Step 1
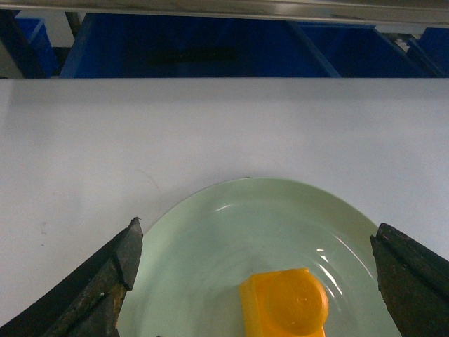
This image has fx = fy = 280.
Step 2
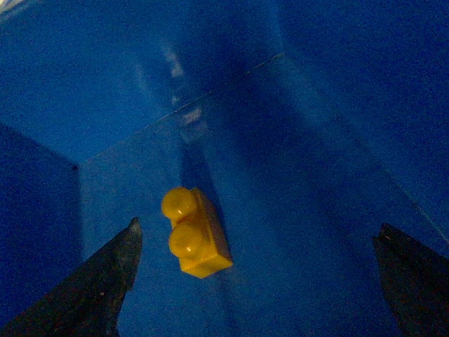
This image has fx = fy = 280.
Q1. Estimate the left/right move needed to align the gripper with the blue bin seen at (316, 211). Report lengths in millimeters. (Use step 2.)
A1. 68 mm right, more or less.

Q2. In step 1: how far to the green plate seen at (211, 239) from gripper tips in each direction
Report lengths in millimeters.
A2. 20 mm left, 56 mm down and 59 mm forward in the gripper frame.

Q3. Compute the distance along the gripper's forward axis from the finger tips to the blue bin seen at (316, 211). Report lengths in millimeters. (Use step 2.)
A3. Roughly 124 mm.

